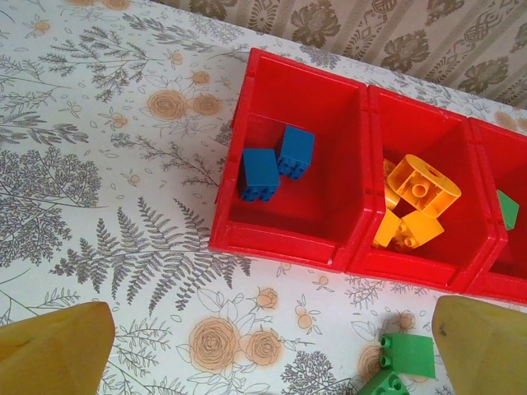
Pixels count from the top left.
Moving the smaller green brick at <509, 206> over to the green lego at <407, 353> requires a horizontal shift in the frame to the left.
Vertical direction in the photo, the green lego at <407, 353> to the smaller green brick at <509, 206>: up.
